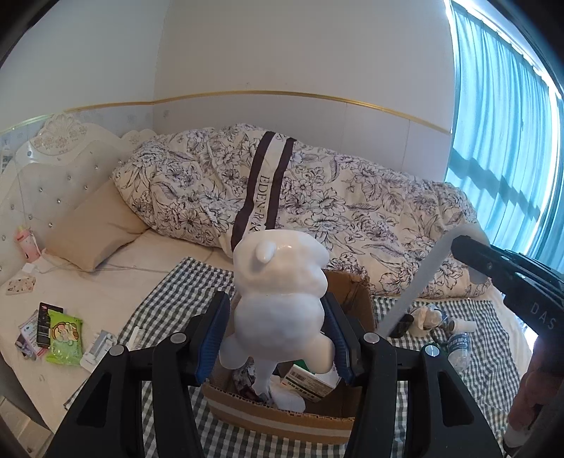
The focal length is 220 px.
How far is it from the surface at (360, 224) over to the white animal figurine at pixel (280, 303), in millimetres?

670 millimetres

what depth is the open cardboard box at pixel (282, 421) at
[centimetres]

18.4 centimetres

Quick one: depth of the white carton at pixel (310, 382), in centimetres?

27.5 centimetres

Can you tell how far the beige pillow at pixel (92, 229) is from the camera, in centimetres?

56.0 centimetres

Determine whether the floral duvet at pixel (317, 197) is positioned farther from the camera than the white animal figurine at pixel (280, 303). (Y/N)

Y

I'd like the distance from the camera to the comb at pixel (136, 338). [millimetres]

364 millimetres

